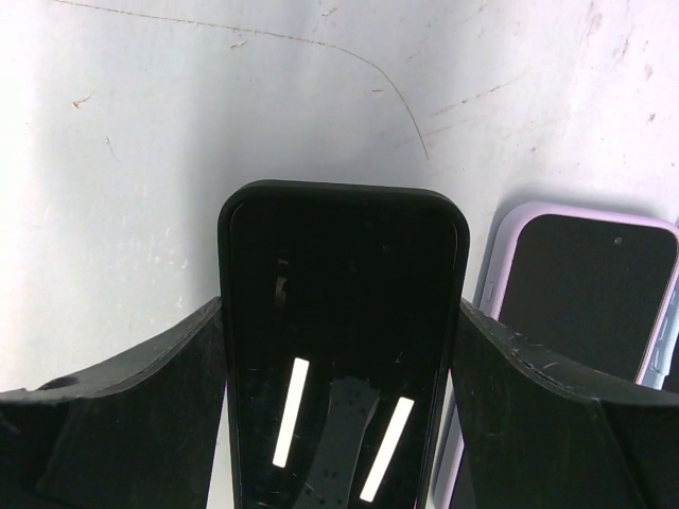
Query: Please report the distance between the lens and point (344, 154). Report lengths in centimetres. Round it.
Result: 15
Query: How far away from the viewer does the purple phone at (577, 287) sit? Report lengths in centimetres. Round it.
Result: 16
Query: How far back from the lens is the black phone at (342, 244)? Report lengths in centimetres. Round it.
Result: 13
Query: please estimate depth for point (241, 60)
Report lengths in centimetres. Round it.
Result: 14
Query: What's the spatial distance between point (326, 151) and the purple phone at (577, 287)? Report lengths in centimetres. Round it.
Result: 11
